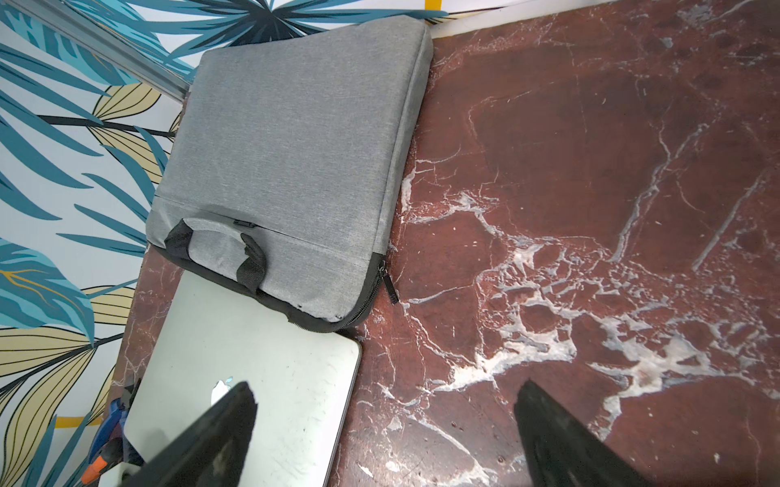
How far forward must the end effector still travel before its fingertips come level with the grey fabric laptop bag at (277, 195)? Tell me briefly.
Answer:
The grey fabric laptop bag at (277, 195): 0.240 meters.
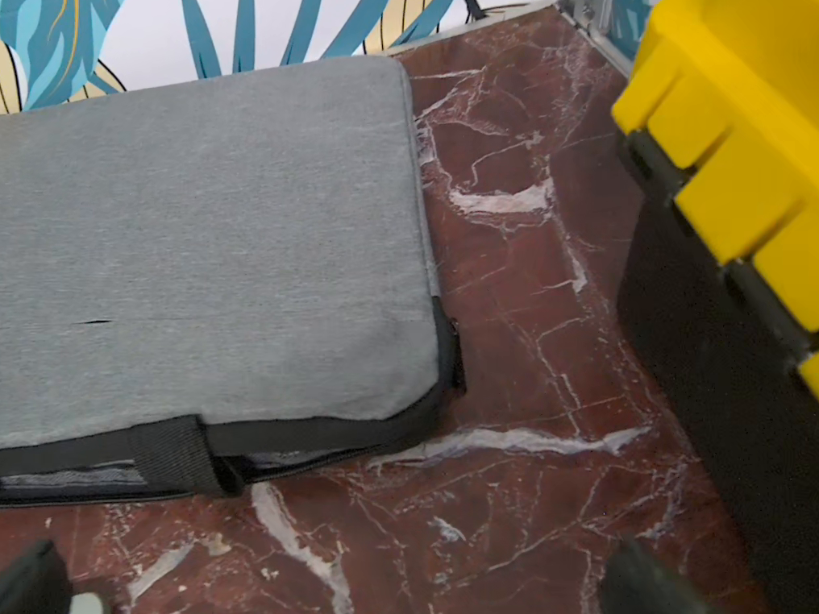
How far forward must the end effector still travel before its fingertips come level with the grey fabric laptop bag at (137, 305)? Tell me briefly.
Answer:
The grey fabric laptop bag at (137, 305): 0.204 meters.
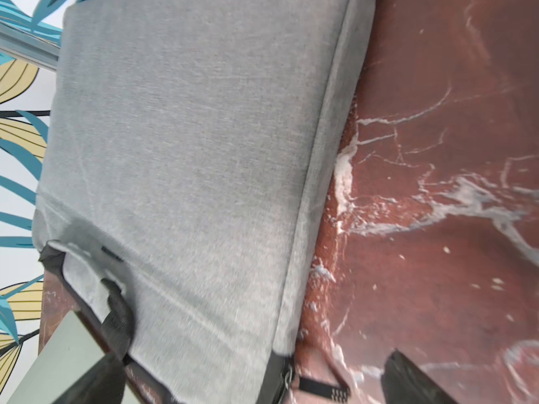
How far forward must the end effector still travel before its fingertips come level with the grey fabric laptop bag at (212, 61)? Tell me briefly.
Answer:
The grey fabric laptop bag at (212, 61): 0.149 meters.
